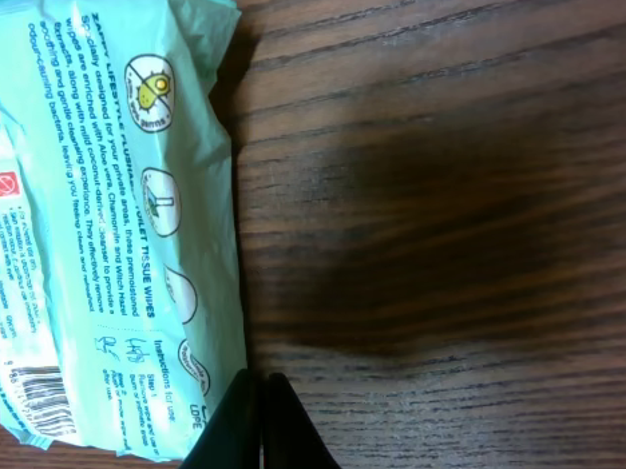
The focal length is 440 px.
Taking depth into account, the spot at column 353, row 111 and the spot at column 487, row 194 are 3 cm apart.
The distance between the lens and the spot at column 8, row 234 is 9 cm.
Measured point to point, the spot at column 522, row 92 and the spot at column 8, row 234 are 11 cm apart.
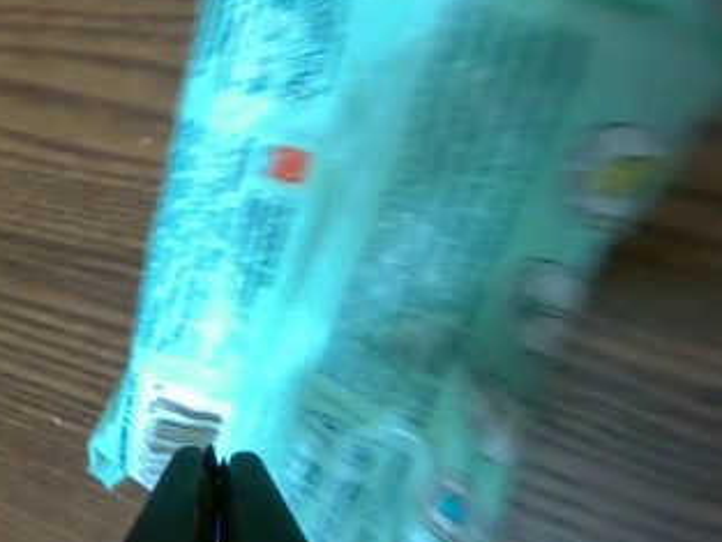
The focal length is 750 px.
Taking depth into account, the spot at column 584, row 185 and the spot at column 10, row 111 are 12 cm apart.
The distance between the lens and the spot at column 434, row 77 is 10 cm.
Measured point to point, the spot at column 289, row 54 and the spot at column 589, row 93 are 4 cm apart.
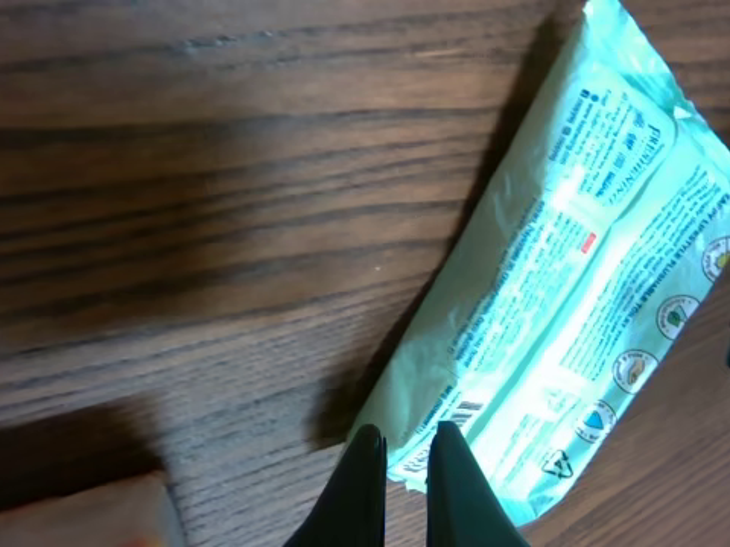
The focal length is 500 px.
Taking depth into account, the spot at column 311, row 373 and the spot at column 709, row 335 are 16 cm apart.
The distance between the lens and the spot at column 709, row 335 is 18 cm.
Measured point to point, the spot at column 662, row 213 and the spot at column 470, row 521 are 9 cm apart.
